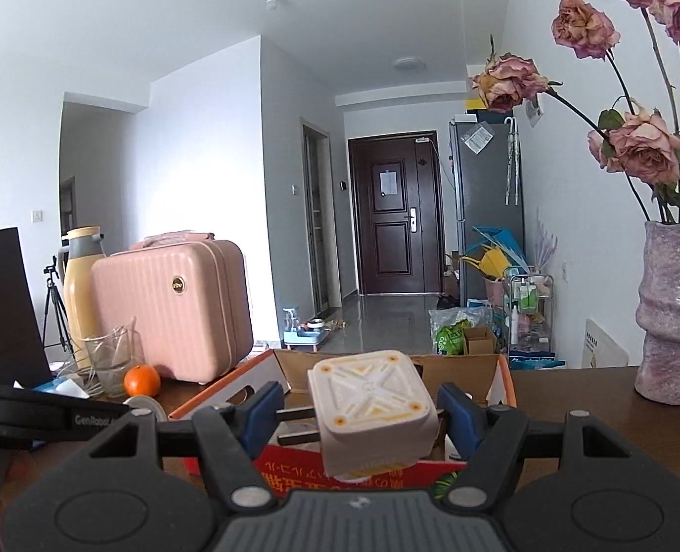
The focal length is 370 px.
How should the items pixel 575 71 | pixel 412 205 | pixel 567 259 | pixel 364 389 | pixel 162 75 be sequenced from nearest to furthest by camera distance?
pixel 364 389 < pixel 575 71 < pixel 567 259 < pixel 162 75 < pixel 412 205

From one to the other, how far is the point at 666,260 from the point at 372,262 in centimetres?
461.6

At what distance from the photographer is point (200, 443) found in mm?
73

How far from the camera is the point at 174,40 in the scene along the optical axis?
242.0cm

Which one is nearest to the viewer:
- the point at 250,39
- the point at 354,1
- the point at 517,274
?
the point at 517,274

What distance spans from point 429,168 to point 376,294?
1824 mm

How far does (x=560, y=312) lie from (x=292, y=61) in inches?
128.75

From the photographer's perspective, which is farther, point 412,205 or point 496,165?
point 412,205

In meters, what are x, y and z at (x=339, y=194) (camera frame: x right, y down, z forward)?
(-0.018, -1.000, 4.481)

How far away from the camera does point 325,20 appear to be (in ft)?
8.180

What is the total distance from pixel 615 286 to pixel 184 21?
3.163 m

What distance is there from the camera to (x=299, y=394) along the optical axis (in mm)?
524

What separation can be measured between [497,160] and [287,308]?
2.159 metres

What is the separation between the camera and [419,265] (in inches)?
185.73

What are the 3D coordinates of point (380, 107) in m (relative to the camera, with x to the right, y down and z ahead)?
(0.500, -2.240, 4.504)

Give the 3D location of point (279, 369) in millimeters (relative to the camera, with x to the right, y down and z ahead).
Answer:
(-91, 137, 527)

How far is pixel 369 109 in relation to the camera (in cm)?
455.7

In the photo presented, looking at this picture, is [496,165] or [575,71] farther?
[496,165]

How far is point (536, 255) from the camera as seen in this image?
7.289 feet

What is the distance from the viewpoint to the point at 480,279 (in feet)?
9.181

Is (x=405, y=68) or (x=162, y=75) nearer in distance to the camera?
(x=162, y=75)

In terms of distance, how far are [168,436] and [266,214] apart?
113.41 inches

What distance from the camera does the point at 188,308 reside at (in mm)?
541
